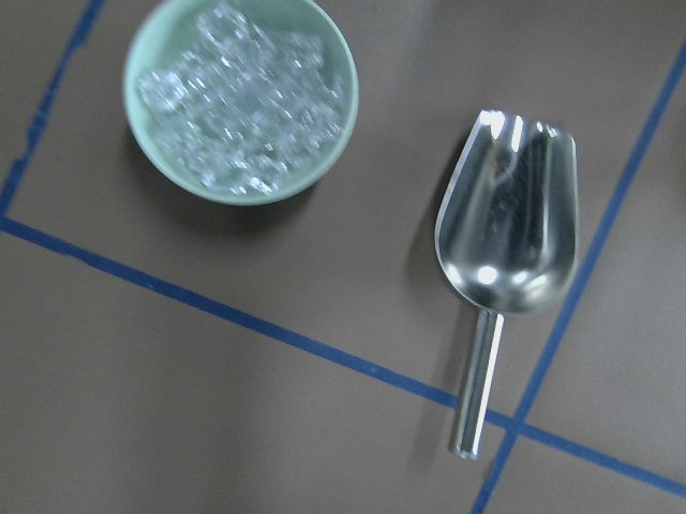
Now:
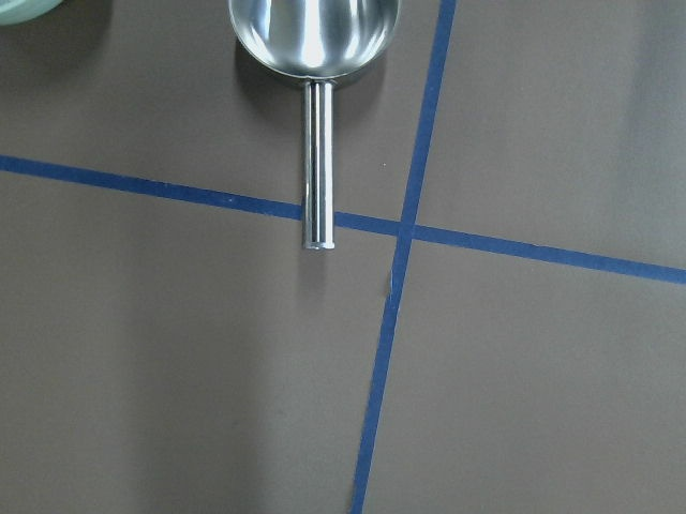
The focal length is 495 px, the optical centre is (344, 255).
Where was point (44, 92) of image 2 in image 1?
[234, 241]
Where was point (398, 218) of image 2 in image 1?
[511, 415]
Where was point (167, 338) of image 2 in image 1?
[285, 480]
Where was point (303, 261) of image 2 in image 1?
[421, 433]
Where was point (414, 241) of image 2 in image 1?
[519, 437]
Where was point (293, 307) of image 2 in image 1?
[402, 474]
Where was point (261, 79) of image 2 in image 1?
[425, 273]
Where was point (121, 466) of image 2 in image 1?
out of view
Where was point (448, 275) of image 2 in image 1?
[541, 472]
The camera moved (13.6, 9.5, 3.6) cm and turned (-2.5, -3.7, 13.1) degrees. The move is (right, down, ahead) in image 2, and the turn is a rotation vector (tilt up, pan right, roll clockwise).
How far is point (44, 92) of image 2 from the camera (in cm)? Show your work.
Match in image 1: (234, 241)
Lens distortion: small
Corrected for the turn = (234, 241) rotated by (2.5, 3.7, -13.1) degrees = (264, 241)
Parallax in x = 264 - 44 = 220 px
Pixels from centre = 264 - 344 = -80 px
Depth = (focal length · move right - pixels from centre · move ahead) / parallax = (495 · 13.6 - (-80) · 3.6) / 220 = (6732 - (-288)) / 220 = 7020 / 220 = 31.9 cm
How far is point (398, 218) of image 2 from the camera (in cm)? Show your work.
Match in image 1: (511, 415)
Lens distortion: small
Corrected for the turn = (511, 415) rotated by (2.5, 3.7, -13.1) degrees = (575, 349)
Parallax in x = 575 - 398 = 177 px
Pixels from centre = 575 - 344 = 231 px
Depth = (focal length · move right - pixels from centre · move ahead) / parallax = (495 · 13.6 - 231 · 3.6) / 177 = (6732 - 831.6) / 177 = 5900.4 / 177 = 33.3 cm
